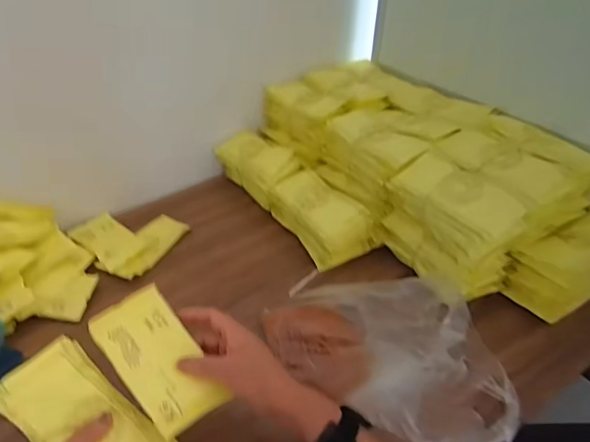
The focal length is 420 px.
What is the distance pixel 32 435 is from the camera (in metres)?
0.383

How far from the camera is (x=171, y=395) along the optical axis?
0.416m

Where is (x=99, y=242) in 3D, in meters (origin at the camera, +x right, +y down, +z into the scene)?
(-0.356, 0.039, 0.742)

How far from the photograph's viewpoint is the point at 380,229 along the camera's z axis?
734mm

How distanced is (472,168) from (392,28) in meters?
0.423

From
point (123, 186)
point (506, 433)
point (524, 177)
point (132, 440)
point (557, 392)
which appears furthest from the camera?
point (123, 186)

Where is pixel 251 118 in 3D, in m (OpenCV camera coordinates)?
(-0.104, -0.236, 1.001)

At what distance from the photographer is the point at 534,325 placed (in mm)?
660

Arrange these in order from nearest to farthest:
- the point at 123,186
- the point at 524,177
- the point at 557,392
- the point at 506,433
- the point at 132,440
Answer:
1. the point at 132,440
2. the point at 506,433
3. the point at 524,177
4. the point at 557,392
5. the point at 123,186

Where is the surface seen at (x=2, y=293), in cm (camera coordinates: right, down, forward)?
(-43.4, 10.7, 58.8)

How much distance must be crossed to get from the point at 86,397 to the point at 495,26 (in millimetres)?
821

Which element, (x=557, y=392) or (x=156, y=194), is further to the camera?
(x=156, y=194)

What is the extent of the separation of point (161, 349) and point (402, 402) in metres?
0.264

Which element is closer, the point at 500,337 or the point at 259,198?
the point at 500,337

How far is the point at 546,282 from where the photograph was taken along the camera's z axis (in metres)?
0.628

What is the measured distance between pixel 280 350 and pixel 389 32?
2.360ft

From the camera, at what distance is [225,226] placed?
2.687 ft

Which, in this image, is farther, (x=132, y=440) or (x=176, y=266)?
(x=176, y=266)

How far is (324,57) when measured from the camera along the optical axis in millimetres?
1010

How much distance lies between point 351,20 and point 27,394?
2.995ft

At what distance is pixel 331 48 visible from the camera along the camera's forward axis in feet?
3.278

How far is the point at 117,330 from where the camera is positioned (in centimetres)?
43.9

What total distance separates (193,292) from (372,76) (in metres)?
0.596
